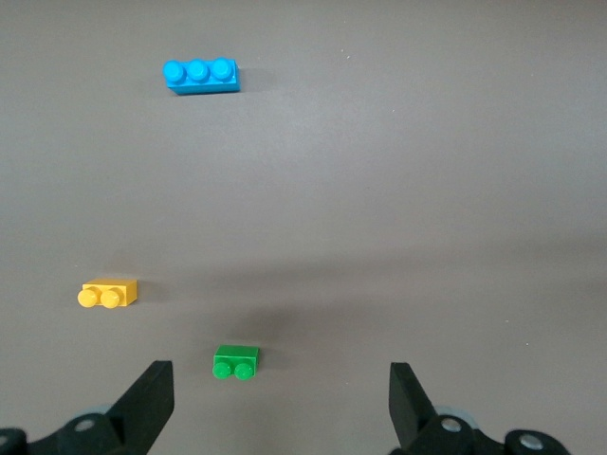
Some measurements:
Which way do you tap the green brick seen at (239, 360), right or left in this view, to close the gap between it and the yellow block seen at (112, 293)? left
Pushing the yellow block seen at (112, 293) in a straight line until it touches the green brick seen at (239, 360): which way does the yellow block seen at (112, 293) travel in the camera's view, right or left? right
